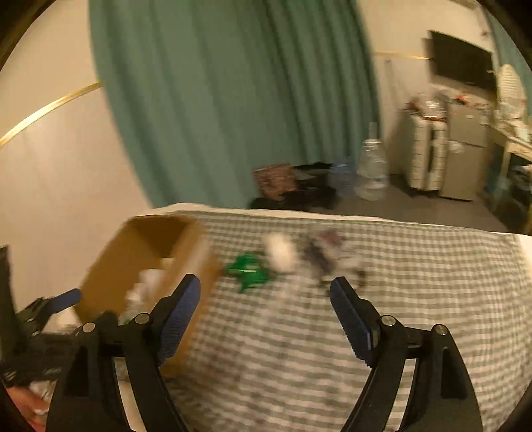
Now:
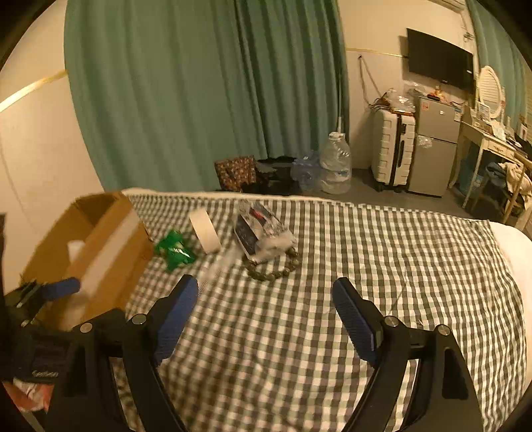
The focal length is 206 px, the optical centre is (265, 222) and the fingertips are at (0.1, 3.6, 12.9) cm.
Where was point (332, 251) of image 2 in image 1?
[389, 268]
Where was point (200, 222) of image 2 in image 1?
[280, 245]
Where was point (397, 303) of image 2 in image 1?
[442, 313]
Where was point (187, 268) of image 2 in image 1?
[259, 288]
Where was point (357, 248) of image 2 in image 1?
[409, 266]
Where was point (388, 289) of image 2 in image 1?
[435, 301]
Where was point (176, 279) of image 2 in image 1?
[247, 298]
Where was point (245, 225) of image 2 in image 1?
[317, 247]
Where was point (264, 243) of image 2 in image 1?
[336, 264]
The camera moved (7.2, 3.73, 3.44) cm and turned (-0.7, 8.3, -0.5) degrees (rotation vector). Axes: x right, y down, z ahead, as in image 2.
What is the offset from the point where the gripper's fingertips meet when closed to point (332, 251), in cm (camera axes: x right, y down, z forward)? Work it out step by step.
In image 1: (389, 268)
Lens distortion: too large to triangulate
Estimated depth ~ 32.5 cm
Right of the camera ~ 11.0 cm
Down from the camera ~ 4.7 cm
From the fingertips = (right, down, depth) - fingertips = (11.0, 4.7, 32.5) - (0.1, 3.6, 12.9) = (10.9, 1.1, 19.6) cm
Between the fingers? no
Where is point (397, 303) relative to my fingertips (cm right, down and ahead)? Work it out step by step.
In image 1: (442, 313)
Lens distortion: too large to triangulate
Estimated depth ~ 22.9 cm
Right of the camera ~ 18.6 cm
Down from the camera ~ 11.4 cm
From the fingertips = (right, down, depth) - fingertips = (18.6, 11.4, 22.9) - (0.1, 3.6, 12.9) = (18.5, 7.8, 10.0) cm
Between the fingers? no
